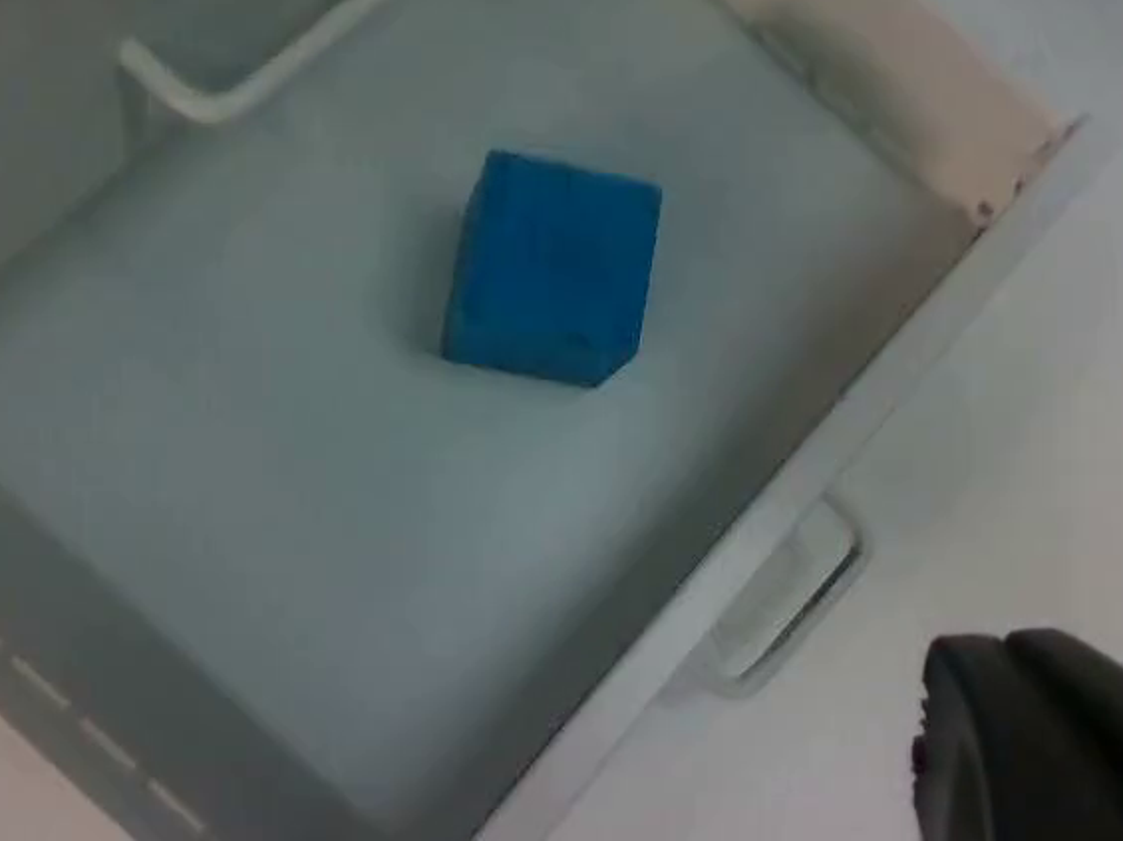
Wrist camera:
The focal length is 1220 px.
The blue block @ (549,295) stays where it is. Does the white handle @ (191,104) need to be moved left or right to reach it? Return JSON.
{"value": "right"}
Is the blue block @ (549,295) narrower than a width of 10 centimeters? Return JSON.
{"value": true}
Which direction in the image, down or up, should the blue block @ (549,295) be moved toward the white handle? Return JSON.
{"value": "up"}
